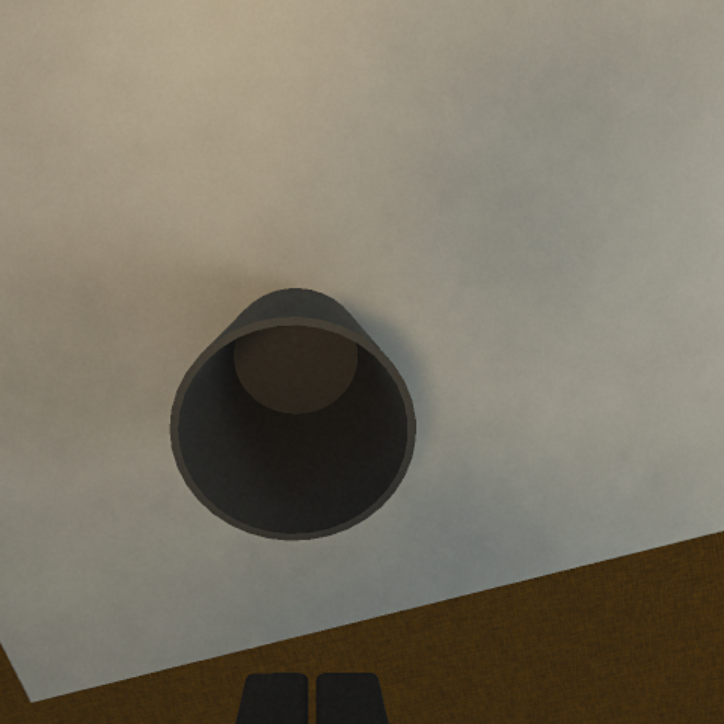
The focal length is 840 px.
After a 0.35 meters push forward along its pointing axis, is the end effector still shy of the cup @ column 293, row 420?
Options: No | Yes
No
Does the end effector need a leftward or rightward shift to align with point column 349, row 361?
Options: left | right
right
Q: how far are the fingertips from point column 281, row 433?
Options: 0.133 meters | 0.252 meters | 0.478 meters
0.252 meters
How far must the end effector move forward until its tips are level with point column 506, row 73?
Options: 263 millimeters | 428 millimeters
263 millimeters
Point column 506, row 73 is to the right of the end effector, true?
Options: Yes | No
Yes
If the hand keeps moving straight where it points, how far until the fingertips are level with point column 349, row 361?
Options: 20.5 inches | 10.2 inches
10.2 inches
